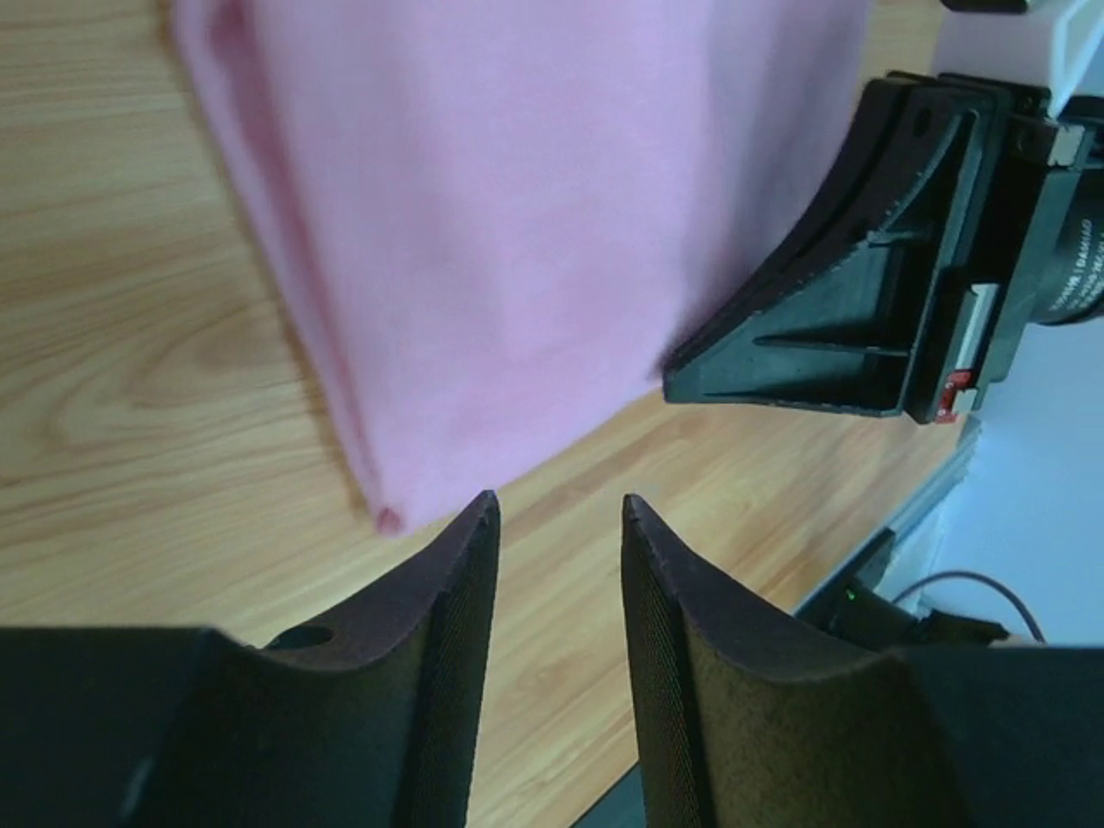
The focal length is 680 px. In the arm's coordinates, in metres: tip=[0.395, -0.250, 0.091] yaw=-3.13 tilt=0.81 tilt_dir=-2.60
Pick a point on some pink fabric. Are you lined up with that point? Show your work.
Pink fabric: pixel (504, 197)
Going straight down, the gripper lands at: (419, 420)
Gap right in the picture ~ 0.030 m
Gap up in the picture ~ 0.057 m
Picture right, in the arm's axes = (cos(yaw), sin(yaw)) = (cos(-3.13), sin(-3.13)) = (-1.000, -0.012)
Picture up, in the arm's axes = (-sin(yaw), cos(yaw)) = (0.012, -1.000)
Move = gap right * picture right + gap up * picture up = 0.030 * (-1.000, -0.012) + 0.057 * (0.012, -1.000) = (-0.029, -0.057) m
Goal = tip + move = (0.395, -0.250) + (-0.029, -0.057) = (0.366, -0.307) m
Distance to move = sqrt((-0.029)**2 + (-0.057)**2) = 0.064 m
Lined up (within 0.02 m)? 0.064 >= 0.02, so no
